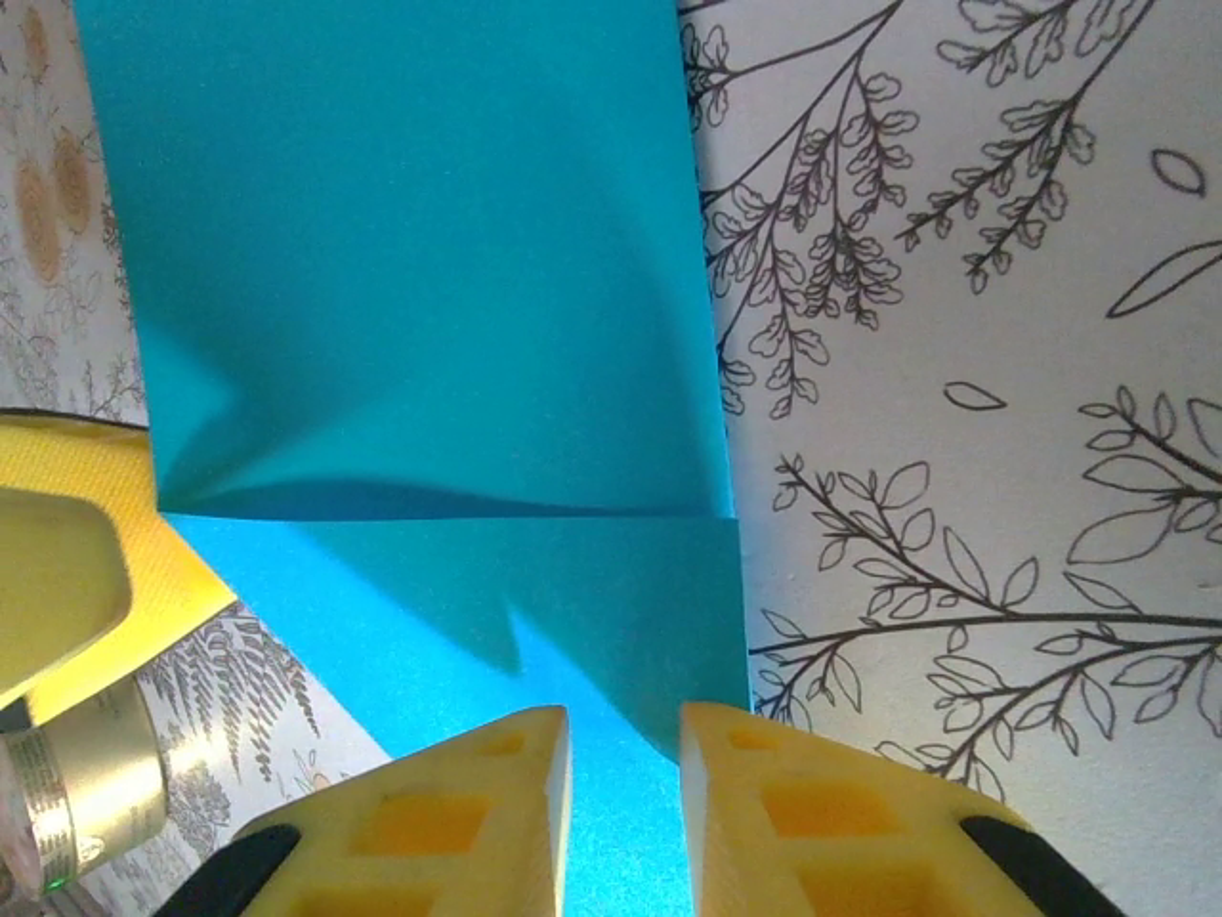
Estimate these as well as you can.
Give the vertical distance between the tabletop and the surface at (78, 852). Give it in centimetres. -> Its height is 3.0cm.
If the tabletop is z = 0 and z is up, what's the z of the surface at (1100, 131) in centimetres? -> It's 0.0cm up.
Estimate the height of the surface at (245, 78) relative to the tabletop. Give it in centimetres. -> It's 1.6cm up.
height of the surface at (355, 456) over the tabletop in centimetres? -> Its height is 1.6cm.
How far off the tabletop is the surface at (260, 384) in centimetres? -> Its height is 2.1cm.
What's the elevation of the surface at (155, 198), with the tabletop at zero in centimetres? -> Its height is 2.3cm.
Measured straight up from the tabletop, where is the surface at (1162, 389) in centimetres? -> It's 0.0cm up.
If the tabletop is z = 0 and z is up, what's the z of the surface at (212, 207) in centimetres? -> It's 2.0cm up.
